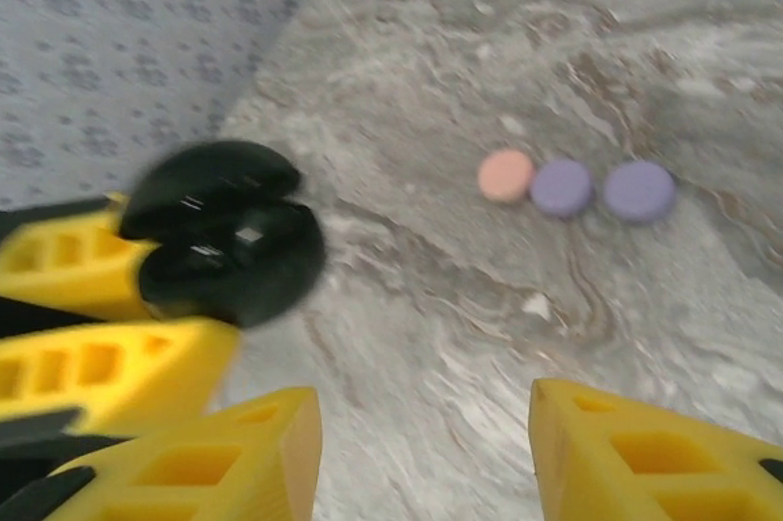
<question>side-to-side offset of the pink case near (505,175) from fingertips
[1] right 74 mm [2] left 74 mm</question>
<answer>[1]</answer>
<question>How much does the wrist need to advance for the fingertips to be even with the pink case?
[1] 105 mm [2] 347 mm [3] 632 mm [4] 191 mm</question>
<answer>[2]</answer>
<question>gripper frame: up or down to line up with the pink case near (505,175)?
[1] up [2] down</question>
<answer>[2]</answer>
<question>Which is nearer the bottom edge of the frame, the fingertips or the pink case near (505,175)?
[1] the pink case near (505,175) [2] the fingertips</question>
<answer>[2]</answer>
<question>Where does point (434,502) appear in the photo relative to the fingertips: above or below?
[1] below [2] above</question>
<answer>[1]</answer>
